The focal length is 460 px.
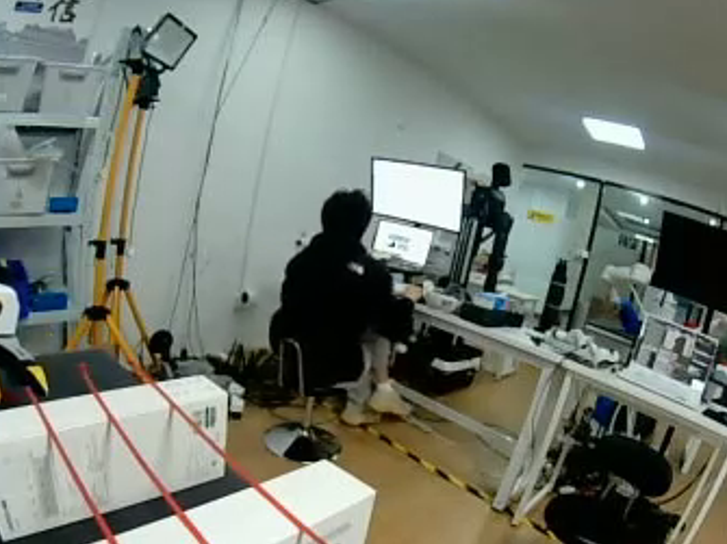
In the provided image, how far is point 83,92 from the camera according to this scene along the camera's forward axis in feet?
5.201

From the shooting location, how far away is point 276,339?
1964 mm

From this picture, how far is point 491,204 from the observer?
10.599 ft

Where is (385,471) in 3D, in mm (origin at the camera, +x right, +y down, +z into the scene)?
(101, 913, 1962)

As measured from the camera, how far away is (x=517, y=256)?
233.06 inches

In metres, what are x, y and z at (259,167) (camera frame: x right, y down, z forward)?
(-0.685, -0.720, 2.978)

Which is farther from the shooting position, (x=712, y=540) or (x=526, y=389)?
(x=526, y=389)

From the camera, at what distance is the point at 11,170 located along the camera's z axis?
1.377 meters

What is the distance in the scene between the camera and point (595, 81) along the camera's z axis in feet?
10.215

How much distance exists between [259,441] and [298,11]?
9.332 ft

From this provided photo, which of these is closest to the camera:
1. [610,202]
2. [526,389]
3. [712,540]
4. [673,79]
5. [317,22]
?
[712,540]

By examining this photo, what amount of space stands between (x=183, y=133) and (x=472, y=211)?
1.979m

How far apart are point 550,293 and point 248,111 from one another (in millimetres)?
3635

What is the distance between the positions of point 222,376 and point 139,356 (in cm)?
54.0

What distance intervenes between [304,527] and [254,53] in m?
3.047

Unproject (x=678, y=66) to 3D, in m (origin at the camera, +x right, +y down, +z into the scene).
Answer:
(1.969, -1.488, 2.240)

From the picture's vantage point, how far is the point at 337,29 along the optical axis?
10.498 feet

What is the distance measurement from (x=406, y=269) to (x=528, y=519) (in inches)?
58.81

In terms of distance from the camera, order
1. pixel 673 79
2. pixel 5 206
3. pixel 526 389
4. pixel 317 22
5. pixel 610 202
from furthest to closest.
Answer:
1. pixel 610 202
2. pixel 526 389
3. pixel 317 22
4. pixel 673 79
5. pixel 5 206

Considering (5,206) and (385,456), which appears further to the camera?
(385,456)

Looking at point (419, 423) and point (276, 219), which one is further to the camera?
point (276, 219)

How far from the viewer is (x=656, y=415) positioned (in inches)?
52.93

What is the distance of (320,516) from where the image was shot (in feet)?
0.963
